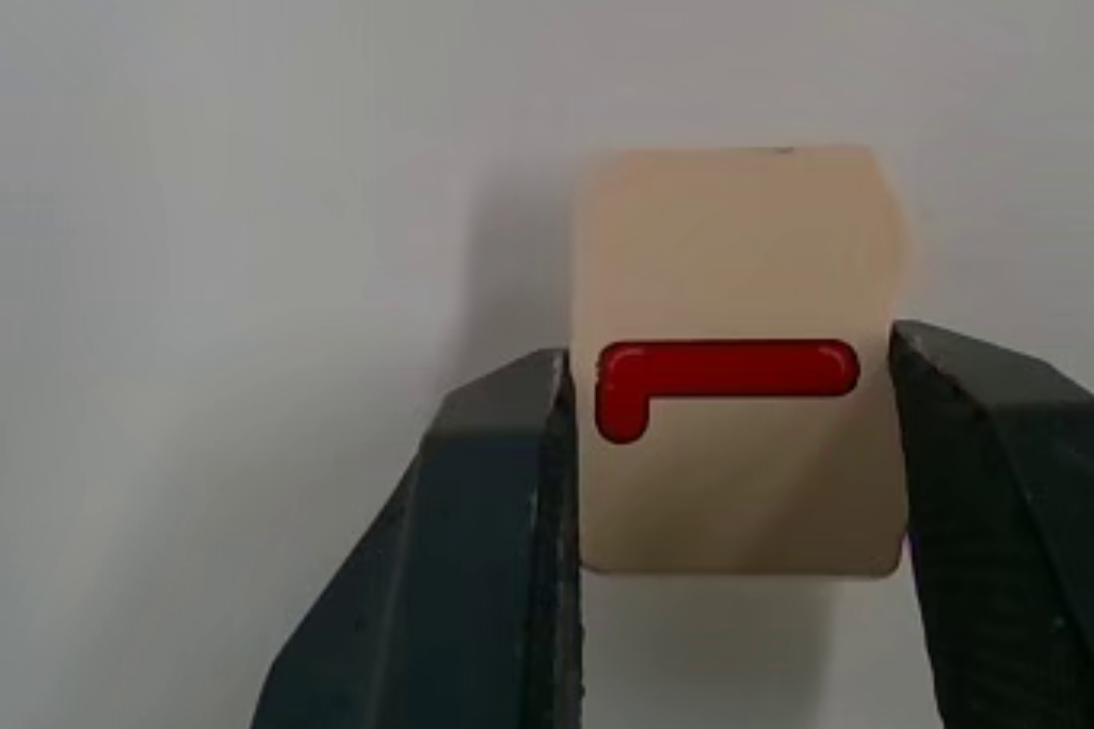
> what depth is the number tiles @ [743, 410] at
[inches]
Approx. 3.9in
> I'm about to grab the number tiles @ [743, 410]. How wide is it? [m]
Approx. 0.024m
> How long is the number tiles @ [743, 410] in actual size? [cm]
Approx. 3.5cm
